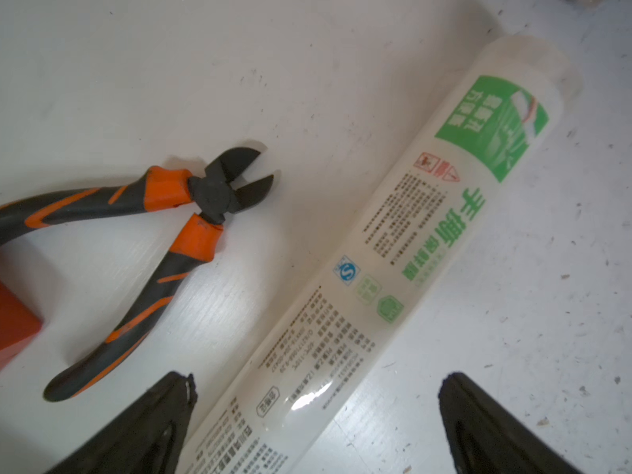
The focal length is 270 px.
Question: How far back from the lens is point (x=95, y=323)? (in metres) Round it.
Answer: 0.15

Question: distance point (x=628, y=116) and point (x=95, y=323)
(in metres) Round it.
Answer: 0.33

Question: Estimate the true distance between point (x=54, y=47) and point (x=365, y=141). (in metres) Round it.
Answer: 0.17

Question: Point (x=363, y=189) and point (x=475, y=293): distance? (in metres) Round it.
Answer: 0.09

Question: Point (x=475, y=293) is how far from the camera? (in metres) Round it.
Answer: 0.16

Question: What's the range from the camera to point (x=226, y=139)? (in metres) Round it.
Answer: 0.14

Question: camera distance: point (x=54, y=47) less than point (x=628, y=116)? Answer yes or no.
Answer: Yes

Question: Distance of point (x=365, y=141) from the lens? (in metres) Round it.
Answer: 0.15

